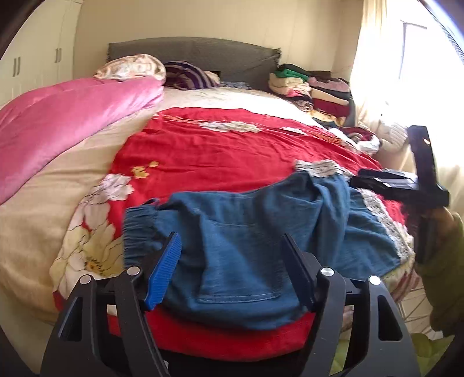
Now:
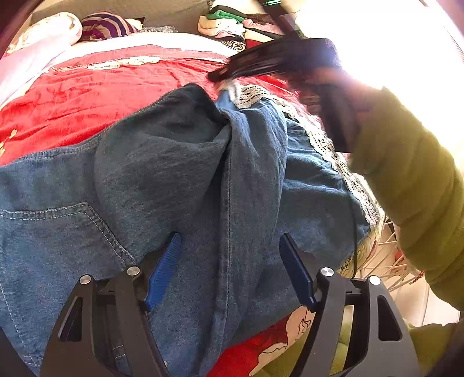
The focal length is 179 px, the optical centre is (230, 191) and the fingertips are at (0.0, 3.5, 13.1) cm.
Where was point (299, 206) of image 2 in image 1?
[354, 241]
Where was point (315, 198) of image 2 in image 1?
[364, 238]
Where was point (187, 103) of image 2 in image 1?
[302, 181]
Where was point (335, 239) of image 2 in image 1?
[374, 264]
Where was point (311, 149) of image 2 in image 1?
[364, 207]
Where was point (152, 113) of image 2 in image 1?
[286, 185]
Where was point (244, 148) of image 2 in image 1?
[328, 206]
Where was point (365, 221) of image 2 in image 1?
[397, 255]
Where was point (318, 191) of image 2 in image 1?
[367, 233]
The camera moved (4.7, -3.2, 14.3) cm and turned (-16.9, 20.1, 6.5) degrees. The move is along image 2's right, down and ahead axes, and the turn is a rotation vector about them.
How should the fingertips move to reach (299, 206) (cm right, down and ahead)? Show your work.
In image 1: (354, 241)
Lens distortion: too large to triangulate
Depth ≈ 16.5 cm
Right of the camera ≈ 6.7 cm
Down from the camera ≈ 1.4 cm
Offset = (right, down, depth) - fingertips = (6.7, 1.4, 16.5) - (0.0, 3.5, 13.1) = (6.7, -2.1, 3.4) cm
Between the fingers? no
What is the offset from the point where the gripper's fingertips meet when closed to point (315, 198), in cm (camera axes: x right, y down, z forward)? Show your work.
In image 1: (364, 238)
Lens distortion: too large to triangulate
Depth ≈ 17.7 cm
Right of the camera ≈ 9.1 cm
Down from the camera ≈ 0.8 cm
Offset = (right, down, depth) - fingertips = (9.1, 0.8, 17.7) - (0.0, 3.5, 13.1) = (9.1, -2.7, 4.6) cm
Between the fingers? no
